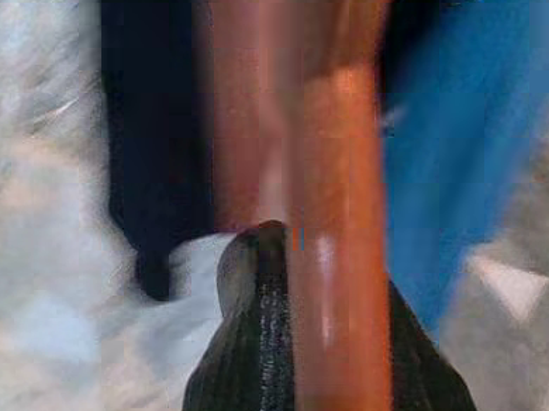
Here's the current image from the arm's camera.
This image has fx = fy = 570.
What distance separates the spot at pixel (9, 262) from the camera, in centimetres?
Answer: 86.2 cm
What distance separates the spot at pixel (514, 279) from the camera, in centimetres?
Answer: 91.6 cm
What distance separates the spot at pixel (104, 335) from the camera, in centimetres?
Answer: 81.5 cm
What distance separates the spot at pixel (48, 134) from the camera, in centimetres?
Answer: 100.4 cm
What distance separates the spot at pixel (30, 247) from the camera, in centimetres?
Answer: 87.9 cm
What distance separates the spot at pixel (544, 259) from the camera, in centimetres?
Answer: 94.2 cm
